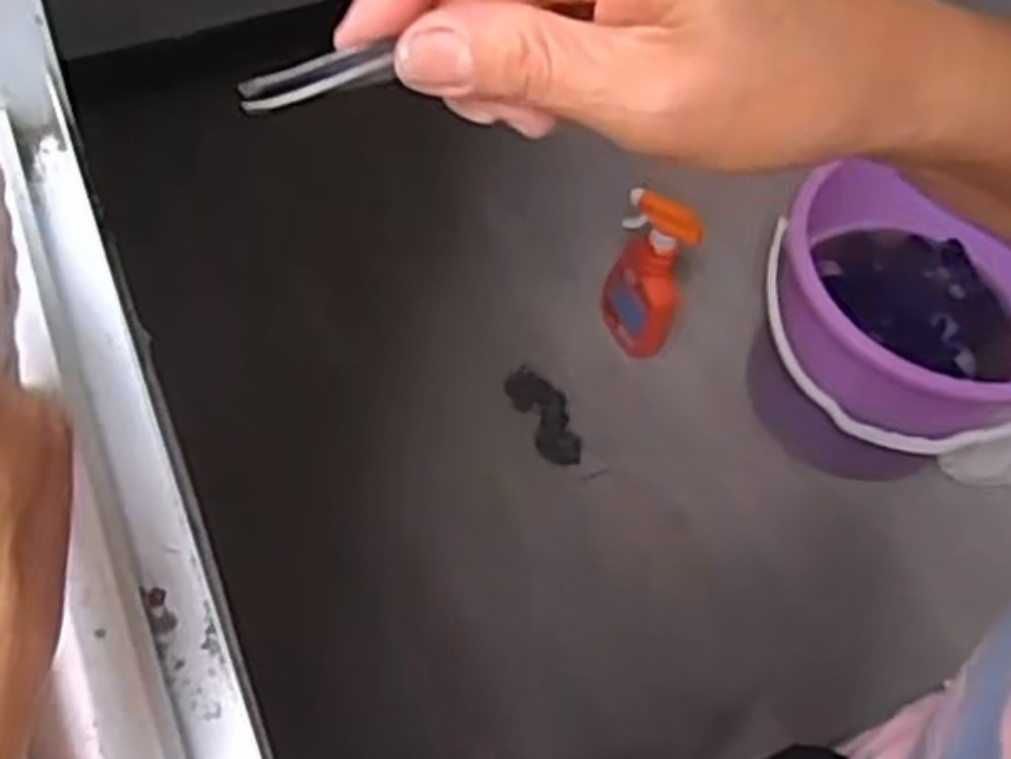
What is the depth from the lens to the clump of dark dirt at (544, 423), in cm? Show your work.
Edges: (519, 366), (577, 468)
Real size across the line of sight ≈ 14.1 cm
Size in pixels = √((577 - 519)² + (468 - 366)²) = 117 px
Focal length ≈ 1170 px
Depth = focal length · real size / size in pixels = 1170 · 14.1 / 117 = 141.0 cm
